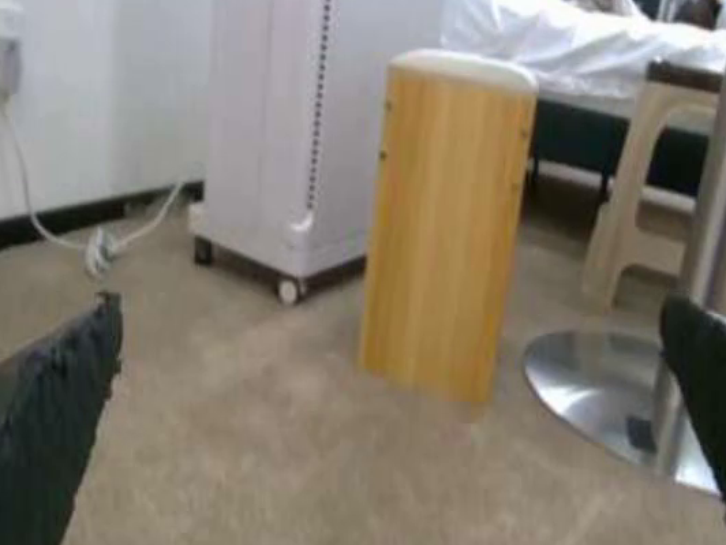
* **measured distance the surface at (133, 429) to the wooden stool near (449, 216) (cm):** 54.0
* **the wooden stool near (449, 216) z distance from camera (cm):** 106.5
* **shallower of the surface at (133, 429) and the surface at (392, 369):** surface at (133, 429)
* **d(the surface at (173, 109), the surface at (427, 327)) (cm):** 102.9
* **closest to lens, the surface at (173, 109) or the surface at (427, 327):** surface at (427, 327)
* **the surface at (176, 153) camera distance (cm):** 185.7
